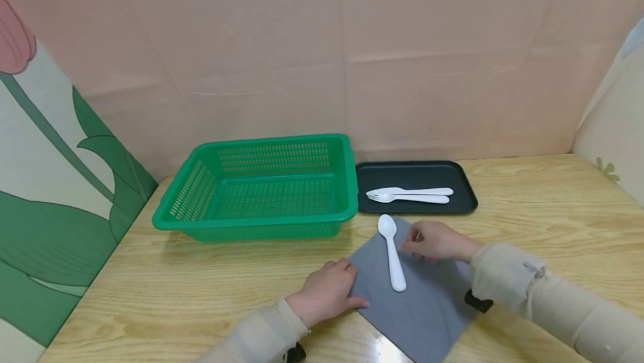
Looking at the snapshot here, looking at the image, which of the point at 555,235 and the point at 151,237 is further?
the point at 151,237

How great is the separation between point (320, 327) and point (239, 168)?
1.402 feet

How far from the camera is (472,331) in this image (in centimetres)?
41.0

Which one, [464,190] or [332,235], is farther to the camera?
[464,190]

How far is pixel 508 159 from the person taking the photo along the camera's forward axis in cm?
69.0

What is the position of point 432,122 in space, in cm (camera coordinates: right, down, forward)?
(23.1, -13.8, 61.6)

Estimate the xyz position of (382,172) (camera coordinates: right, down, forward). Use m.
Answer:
(0.136, -0.022, 0.667)

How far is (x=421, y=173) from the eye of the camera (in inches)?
25.75

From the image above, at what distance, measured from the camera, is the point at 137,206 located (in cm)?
65.0

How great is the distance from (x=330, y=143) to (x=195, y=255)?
14.53 inches

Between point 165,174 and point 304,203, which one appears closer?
point 304,203

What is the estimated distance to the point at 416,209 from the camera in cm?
58.3

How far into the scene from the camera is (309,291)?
14.91 inches

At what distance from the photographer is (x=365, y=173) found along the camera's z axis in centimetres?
67.3

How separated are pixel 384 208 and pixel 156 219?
1.360 feet

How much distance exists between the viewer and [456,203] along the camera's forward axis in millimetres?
584

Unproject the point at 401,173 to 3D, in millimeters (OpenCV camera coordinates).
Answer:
(177, -20, 660)

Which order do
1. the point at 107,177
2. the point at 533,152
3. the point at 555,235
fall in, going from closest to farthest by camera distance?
the point at 555,235, the point at 107,177, the point at 533,152

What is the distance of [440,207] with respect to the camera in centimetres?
58.4

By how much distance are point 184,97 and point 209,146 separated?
0.420 feet

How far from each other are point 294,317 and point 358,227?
0.845 ft

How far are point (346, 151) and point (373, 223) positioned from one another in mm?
163

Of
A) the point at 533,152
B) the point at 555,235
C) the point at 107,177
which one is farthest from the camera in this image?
the point at 533,152
